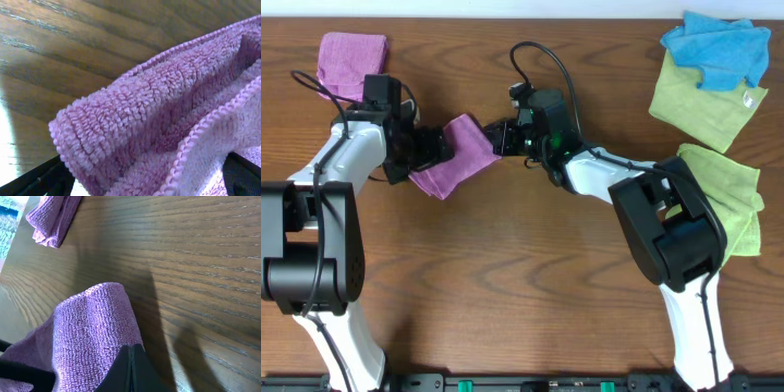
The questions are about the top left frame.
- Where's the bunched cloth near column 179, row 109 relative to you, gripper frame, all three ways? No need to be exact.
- 0.02 m to the right, 0.03 m up, 0.00 m forward
